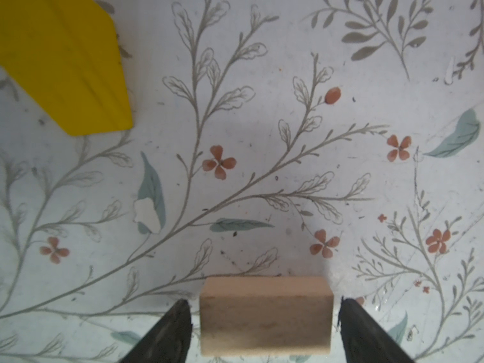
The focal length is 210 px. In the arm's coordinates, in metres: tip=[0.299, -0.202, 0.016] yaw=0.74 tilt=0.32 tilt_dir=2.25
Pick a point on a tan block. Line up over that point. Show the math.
Tan block: pixel (264, 318)
Going straight down, the gripper lands at: (266, 313)
Error right in the picture ~ -0.001 m
Error up in the picture ~ -0.001 m
Picture right, in the arm's axes = (cos(yaw), sin(yaw)) = (cos(0.74), sin(0.74)) = (0.738, 0.674)
Picture up, in the arm's axes = (-sin(yaw), cos(yaw)) = (-0.674, 0.738)
Move = error right * picture right + error up * picture up = -0.001 * (0.738, 0.674) + (-0.001) * (-0.674, 0.738) = (0.000, -0.001) m
Target = tip + move = (0.299, -0.202) + (0.000, -0.001) = (0.299, -0.203) m
Length of the move = sqrt(0.000**2 + (-0.001)**2) = 0.001 m
Lined up before moving (within 0.02 m)? 0.001 < 0.02, so yes
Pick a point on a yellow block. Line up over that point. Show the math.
Yellow block: pixel (55, 63)
Going straight down, the gripper lands at: (266, 313)
Error right in the picture ~ -0.070 m
Error up in the picture ~ 0.092 m
Picture right, in the arm's axes = (cos(yaw), sin(yaw)) = (cos(0.74), sin(0.74)) = (0.738, 0.674)
Picture up, in the arm's axes = (-sin(yaw), cos(yaw)) = (-0.674, 0.738)
Move = error right * picture right + error up * picture up = -0.070 * (0.738, 0.674) + 0.092 * (-0.674, 0.738) = (-0.114, 0.021) m
Target = tip + move = (0.299, -0.202) + (-0.114, 0.021) = (0.185, -0.181) m
Length of the move = sqrt((-0.114)**2 + 0.021**2) = 0.116 m
Lined up before moving (within 0.02 m)? 0.116 >= 0.02, so no
